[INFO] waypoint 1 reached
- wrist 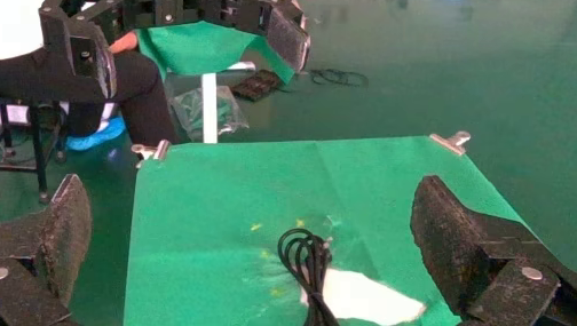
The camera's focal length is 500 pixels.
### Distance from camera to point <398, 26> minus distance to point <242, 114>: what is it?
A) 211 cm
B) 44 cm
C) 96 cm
C

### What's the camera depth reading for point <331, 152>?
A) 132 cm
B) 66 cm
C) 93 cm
C

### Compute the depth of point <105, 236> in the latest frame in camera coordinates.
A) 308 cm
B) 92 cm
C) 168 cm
C

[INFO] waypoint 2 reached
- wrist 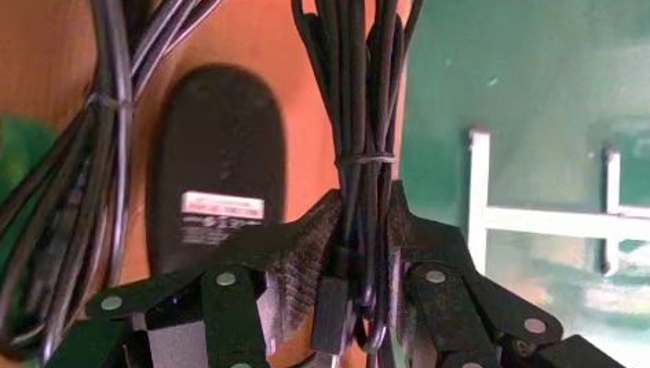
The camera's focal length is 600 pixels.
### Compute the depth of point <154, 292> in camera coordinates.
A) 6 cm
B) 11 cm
B

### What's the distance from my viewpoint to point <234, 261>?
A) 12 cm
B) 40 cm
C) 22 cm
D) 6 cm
A

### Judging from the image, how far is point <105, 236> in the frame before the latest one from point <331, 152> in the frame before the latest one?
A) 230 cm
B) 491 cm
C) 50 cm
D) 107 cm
D

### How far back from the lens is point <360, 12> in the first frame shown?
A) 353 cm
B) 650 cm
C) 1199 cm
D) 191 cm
A

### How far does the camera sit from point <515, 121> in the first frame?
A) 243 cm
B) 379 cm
A

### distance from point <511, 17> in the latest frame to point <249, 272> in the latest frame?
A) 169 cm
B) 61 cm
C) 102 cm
A

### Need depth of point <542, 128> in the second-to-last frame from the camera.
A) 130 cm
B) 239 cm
B

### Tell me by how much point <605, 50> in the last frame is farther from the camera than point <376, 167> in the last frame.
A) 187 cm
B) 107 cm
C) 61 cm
A

